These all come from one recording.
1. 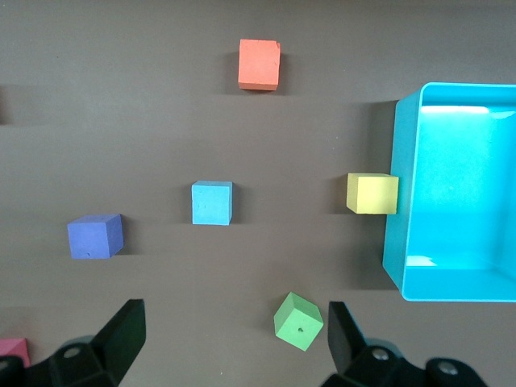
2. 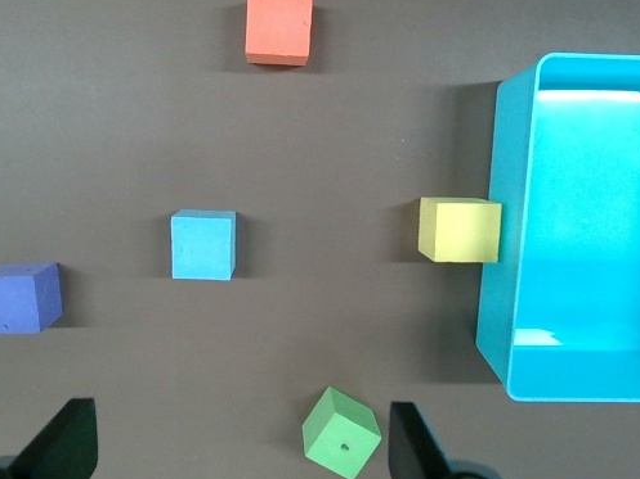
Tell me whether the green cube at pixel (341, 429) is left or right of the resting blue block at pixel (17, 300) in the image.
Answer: right
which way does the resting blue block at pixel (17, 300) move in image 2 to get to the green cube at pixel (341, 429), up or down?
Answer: down
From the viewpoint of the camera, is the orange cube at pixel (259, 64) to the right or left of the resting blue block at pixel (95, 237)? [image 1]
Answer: right
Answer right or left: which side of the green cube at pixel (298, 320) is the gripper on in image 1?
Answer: left
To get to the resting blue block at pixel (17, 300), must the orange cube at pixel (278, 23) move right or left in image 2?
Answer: left
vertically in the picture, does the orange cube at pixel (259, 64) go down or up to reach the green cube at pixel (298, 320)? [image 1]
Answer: down
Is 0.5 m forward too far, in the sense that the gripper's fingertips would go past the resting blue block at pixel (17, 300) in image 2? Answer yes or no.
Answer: yes
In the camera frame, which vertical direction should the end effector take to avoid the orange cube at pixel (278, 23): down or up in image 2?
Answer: down
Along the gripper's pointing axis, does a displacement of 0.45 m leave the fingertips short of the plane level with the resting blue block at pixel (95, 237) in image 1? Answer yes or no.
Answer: no
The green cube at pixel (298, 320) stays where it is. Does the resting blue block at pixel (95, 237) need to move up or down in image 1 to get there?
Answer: down
